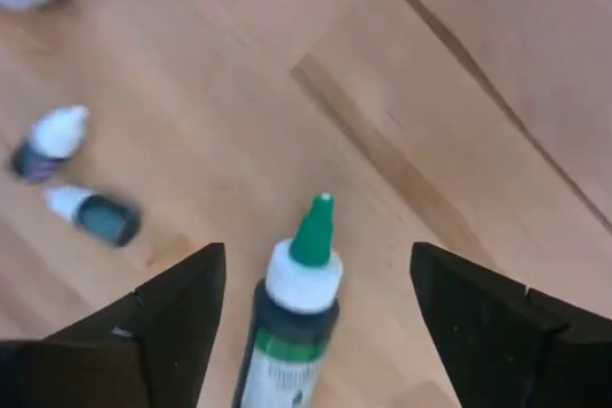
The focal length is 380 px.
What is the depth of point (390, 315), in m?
0.158
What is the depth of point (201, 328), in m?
0.083
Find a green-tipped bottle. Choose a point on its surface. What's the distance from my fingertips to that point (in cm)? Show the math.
Where the fingertips would meet: at (327, 263), depth ≈ 10.9 cm
Green-tipped bottle: at (295, 306), depth ≈ 13.1 cm
Forward = object depth - fingertip depth = 13.1 - 10.9 = 2.2 cm
Right of the fingertips ≈ -0.9 cm
Down from the fingertips ≈ 1.9 cm
Straight-line distance = √(forward² + right² + down²) = √(2.2² + (-0.9)² + 1.9²) = 3.0 cm
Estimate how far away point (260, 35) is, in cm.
13.4
